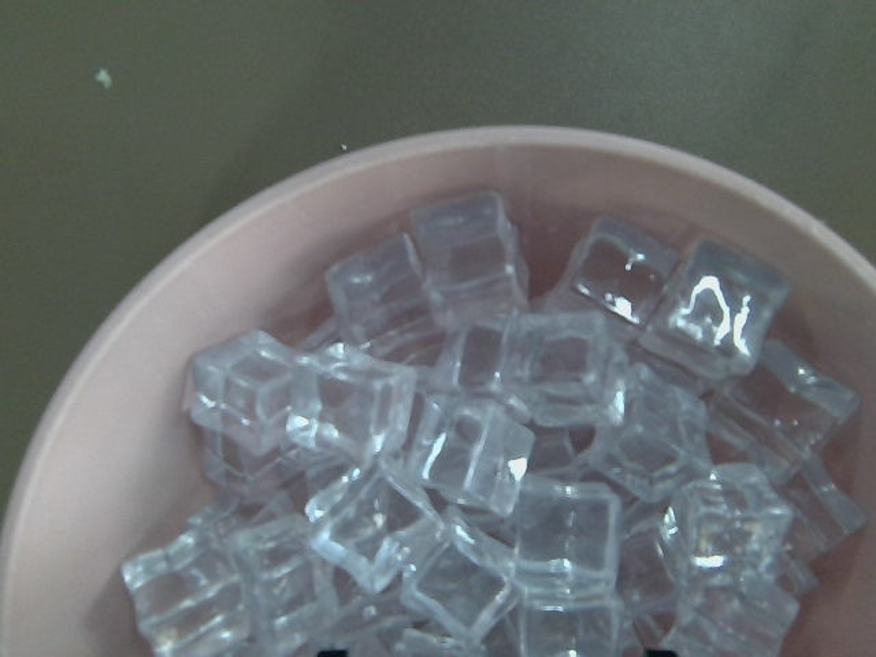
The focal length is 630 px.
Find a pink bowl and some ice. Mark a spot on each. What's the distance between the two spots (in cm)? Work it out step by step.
Pink bowl: at (111, 482), depth ≈ 14.0 cm
Ice: at (709, 322), depth ≈ 13.9 cm
Gap in the image plane ≈ 13.7 cm
Depth gap = 14.0 - 13.9 = 0.1 cm
Straight-line distance = √(gap in the image plane² + depth gap²) = √(13.7² + 0.1²) = 13.7 cm
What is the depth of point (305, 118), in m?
0.21
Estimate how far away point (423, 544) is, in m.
0.15
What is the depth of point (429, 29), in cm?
21.3
